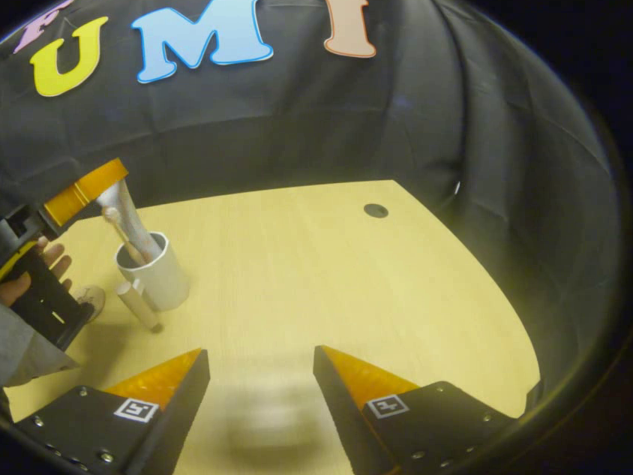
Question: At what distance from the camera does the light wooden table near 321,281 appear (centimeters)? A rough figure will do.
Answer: 36 cm

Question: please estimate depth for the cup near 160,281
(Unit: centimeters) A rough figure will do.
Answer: 25 cm

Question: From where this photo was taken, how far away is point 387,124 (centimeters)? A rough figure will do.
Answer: 60 cm

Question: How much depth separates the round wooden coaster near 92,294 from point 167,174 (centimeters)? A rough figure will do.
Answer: 30 cm

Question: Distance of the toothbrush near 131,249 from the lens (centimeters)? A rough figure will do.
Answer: 22 cm

